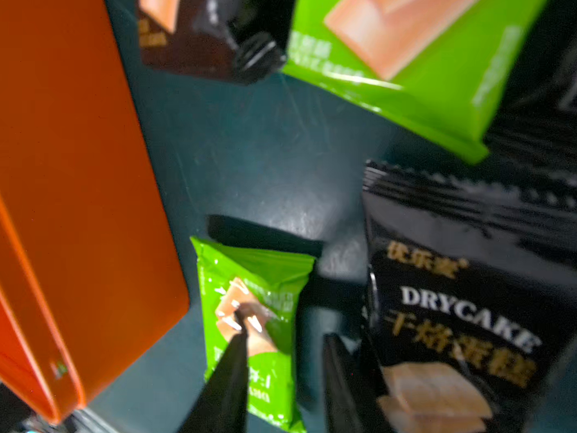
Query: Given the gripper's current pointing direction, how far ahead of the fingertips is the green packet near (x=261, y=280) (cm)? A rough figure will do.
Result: Estimated 1 cm.
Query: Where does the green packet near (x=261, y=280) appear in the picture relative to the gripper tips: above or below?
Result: The green packet near (x=261, y=280) appears above the gripper tips in the picture.
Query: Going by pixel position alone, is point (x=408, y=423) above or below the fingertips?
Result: In the shot, point (x=408, y=423) is below the fingertips.
